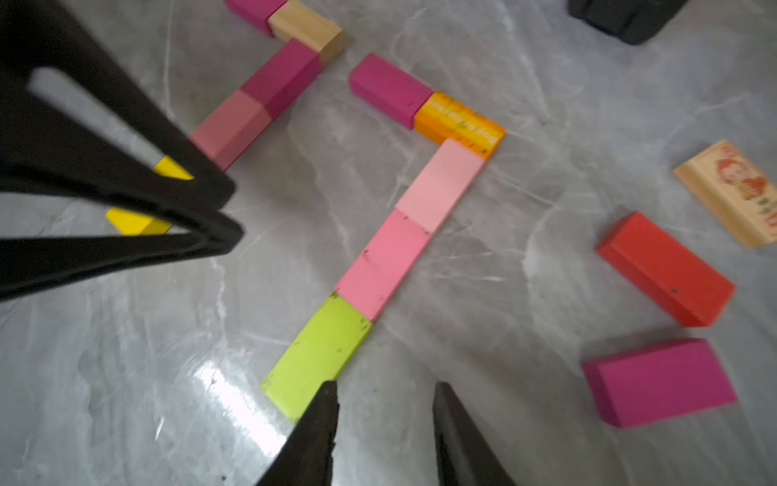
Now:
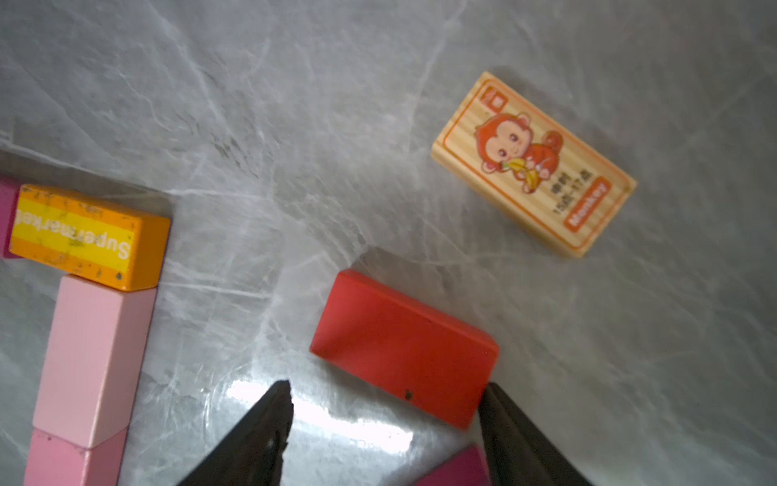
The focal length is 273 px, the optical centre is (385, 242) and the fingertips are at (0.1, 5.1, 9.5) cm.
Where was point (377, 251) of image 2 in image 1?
[629, 206]
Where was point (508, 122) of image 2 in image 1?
[736, 164]
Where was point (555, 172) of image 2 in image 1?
[762, 195]
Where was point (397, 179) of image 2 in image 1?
[647, 174]
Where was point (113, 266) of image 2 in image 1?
[482, 145]
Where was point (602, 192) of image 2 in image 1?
out of view
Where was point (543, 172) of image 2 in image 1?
[755, 193]
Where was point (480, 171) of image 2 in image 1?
[717, 180]
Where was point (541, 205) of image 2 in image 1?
[752, 208]
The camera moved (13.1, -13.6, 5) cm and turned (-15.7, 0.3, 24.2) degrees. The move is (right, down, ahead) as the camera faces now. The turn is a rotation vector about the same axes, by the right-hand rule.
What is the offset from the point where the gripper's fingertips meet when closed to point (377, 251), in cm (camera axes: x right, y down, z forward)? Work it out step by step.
Same point in image 1: (629, 206)
Lens distortion: small
With the camera's turn undone = (629, 206) rotated by (15.7, -0.3, -24.2) degrees = (602, 13)
Disparity in y = 13 − 251 = -238 px
Pixels from centre = 13 − 242 = -229 px
Depth = (focal length × move down − pixels from centre × move ahead) ÷ disparity = (273 × (-13.6) − (-229) × 5) ÷ (-238) = (-3712.8 − (-1145)) ÷ (-238) = -2567.8 ÷ (-238) = 10.8 cm
Right of the camera = (x − centre x) × depth ÷ focal length = (377 − 385) × 10.8 ÷ 273 = -0.3 cm
Down from the camera = (y − centre y) × depth ÷ focal length = (251 − 242) × 10.8 ÷ 273 = 0.4 cm
Offset = (right, down, depth) − fingertips = (-0.3, 0.4, 10.8) − (0.1, 5.1, 9.5) = (-0.4, -4.7, 1.3) cm
Between the fingers? no
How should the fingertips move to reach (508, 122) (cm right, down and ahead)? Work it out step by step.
Same point in image 1: (736, 164)
Lens distortion: small
With the camera's turn undone = (736, 164) rotated by (15.7, -0.3, -24.2) degrees = (716, -101)
Disparity in y = -101 − 122 = -223 px
Pixels from centre = -101 − 242 = -343 px
Depth = (focal length × move down − pixels from centre × move ahead) ÷ disparity = (273 × (-13.6) − (-343) × 5) ÷ (-223) = (-3712.8 − (-1715)) ÷ (-223) = -1997.8 ÷ (-223) = 9.0 cm
Right of the camera ≈ 4.0 cm
Down from the camera ≈ -3.6 cm
Offset = (right, down, depth) − fingertips = (4.0, -3.6, 9.0) − (0.1, 5.1, 9.5) = (3.9, -8.7, -0.5) cm
Between the fingers? no
